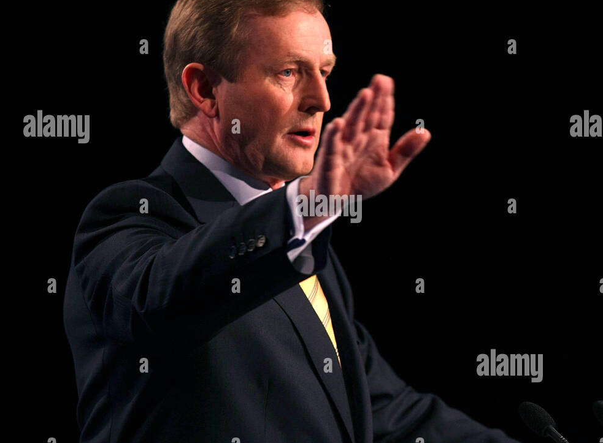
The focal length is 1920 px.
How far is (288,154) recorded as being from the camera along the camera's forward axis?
4819mm

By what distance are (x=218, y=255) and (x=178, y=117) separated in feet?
5.74

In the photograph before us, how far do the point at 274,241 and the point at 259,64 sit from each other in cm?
145

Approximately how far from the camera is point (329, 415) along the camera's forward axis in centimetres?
447

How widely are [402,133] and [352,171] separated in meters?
3.55

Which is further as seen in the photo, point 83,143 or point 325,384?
point 83,143

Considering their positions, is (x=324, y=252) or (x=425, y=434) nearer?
(x=324, y=252)

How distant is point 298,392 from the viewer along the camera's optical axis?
429cm

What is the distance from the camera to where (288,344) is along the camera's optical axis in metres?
4.32

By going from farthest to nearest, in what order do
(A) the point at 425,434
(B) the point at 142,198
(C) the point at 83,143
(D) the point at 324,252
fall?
(C) the point at 83,143 > (A) the point at 425,434 > (B) the point at 142,198 > (D) the point at 324,252

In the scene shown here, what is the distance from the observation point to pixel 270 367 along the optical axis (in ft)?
13.8

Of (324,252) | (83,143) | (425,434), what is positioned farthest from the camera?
(83,143)

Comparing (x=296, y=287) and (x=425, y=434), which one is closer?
(x=296, y=287)

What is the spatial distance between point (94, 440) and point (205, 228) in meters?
1.00

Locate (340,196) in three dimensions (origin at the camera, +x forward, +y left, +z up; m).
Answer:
(3.20, -0.06, 0.04)

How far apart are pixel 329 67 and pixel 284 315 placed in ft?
2.76

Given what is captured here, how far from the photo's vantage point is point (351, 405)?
186 inches

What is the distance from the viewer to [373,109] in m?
3.13

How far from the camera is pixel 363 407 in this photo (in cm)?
469

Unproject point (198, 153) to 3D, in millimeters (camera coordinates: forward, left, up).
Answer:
(4822, 259, 171)

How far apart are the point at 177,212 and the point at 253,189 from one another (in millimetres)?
548

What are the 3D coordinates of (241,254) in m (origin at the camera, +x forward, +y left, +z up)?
(3.38, 0.11, -0.06)

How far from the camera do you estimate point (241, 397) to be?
4.13m
